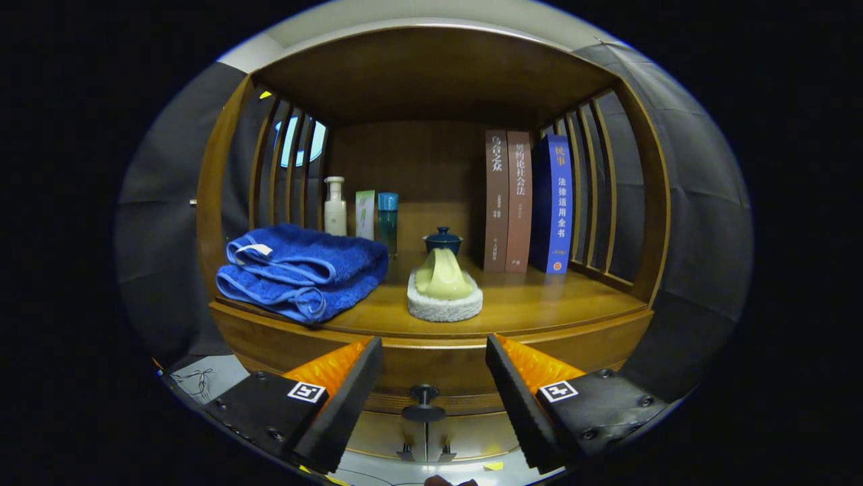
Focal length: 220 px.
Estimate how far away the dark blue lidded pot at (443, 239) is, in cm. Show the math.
True span: about 6.9 cm
Edge pixels: (423, 238), (461, 242)
Span in the image = sqrt((461 - 423)^2 + (242 - 238)^2) = 38 px
Distance = focal length * true span / span in the image = 220 * 6.9 / 38 = 39.9 cm
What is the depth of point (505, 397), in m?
0.08
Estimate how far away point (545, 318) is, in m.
0.18
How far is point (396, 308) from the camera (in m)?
0.21
